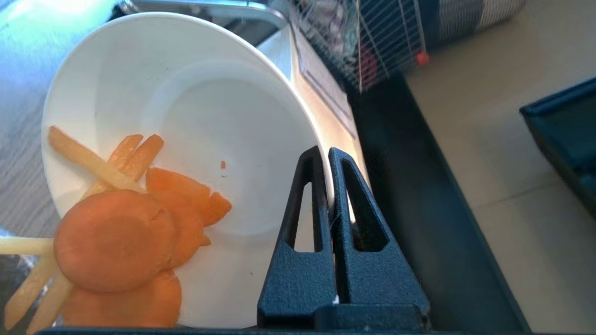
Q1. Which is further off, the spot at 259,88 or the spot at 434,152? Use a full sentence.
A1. Of the spot at 259,88 and the spot at 434,152, the more distant from the viewpoint is the spot at 434,152.

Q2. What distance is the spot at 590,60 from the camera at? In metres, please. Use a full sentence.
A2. Seen from the camera, the spot at 590,60 lies at a depth of 0.726 m.

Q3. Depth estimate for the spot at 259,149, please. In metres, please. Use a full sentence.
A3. By my estimate, the spot at 259,149 is 0.143 m from the camera.

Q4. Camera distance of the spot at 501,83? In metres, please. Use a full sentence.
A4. The spot at 501,83 has a depth from the camera of 0.829 m.

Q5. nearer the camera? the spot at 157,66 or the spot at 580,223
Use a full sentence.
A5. Between the spot at 157,66 and the spot at 580,223, the one closer to the camera is the spot at 157,66.

